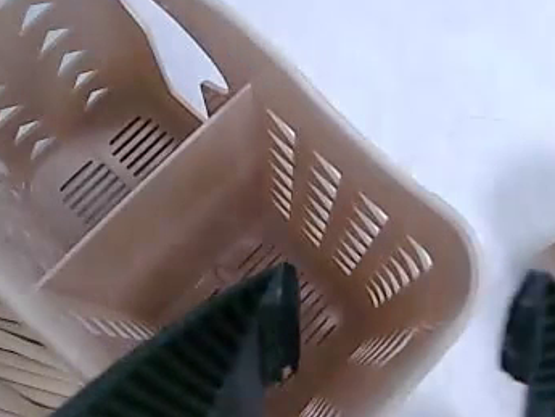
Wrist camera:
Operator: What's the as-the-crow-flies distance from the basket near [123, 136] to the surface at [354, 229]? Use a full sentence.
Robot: The basket near [123, 136] and the surface at [354, 229] are 127 mm apart.
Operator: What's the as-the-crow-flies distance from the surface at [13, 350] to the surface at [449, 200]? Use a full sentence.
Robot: The surface at [13, 350] and the surface at [449, 200] are 193 mm apart.
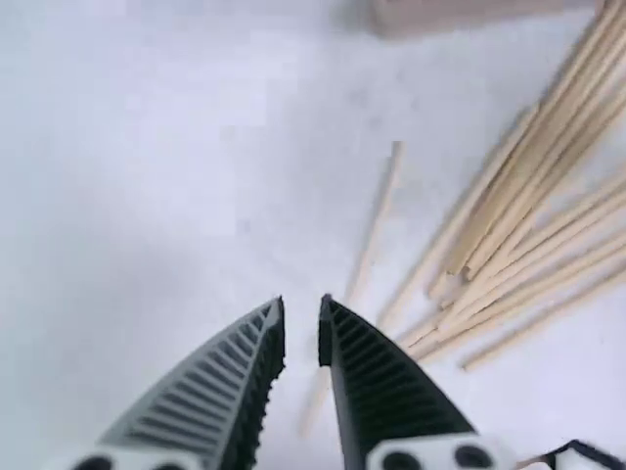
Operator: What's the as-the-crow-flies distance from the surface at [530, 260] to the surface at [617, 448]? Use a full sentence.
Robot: The surface at [530, 260] and the surface at [617, 448] are 115 mm apart.
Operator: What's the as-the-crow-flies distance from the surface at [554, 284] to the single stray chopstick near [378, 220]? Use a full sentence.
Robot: The surface at [554, 284] and the single stray chopstick near [378, 220] are 97 mm apart.
